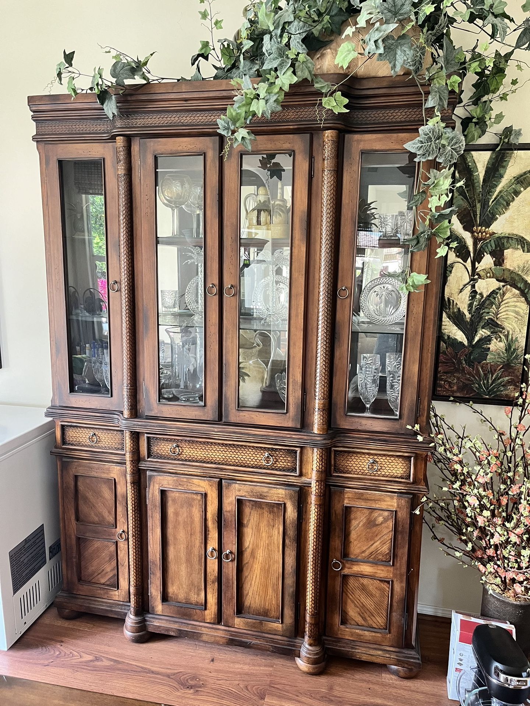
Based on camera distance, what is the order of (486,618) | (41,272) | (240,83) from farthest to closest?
(41,272) → (486,618) → (240,83)

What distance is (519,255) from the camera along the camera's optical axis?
2021mm

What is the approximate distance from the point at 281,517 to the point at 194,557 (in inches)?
16.4

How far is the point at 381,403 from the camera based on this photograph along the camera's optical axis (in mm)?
1827

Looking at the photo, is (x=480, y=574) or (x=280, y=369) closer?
(x=280, y=369)

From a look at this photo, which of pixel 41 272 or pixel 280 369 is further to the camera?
pixel 41 272

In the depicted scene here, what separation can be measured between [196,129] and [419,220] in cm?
83

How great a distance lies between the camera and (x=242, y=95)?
1.59 metres

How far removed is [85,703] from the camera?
182cm

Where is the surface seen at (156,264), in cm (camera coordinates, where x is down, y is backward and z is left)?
(-33, -189, 40)

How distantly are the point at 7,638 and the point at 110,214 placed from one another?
1.75m

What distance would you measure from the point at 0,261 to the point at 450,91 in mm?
2120

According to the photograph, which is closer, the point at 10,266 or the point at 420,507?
the point at 420,507

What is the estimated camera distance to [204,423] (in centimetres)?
192

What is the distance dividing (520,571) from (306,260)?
1362mm

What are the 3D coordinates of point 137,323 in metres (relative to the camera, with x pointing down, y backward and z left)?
(-0.11, -1.94, 0.49)

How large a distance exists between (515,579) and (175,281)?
1.69 meters

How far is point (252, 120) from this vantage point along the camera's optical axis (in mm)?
1691

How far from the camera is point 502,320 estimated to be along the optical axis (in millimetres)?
2076

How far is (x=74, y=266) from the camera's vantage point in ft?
6.61

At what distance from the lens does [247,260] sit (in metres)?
1.83

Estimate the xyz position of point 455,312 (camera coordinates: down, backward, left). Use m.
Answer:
(-0.17, -2.11, -0.79)

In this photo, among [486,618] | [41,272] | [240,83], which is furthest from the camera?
[41,272]
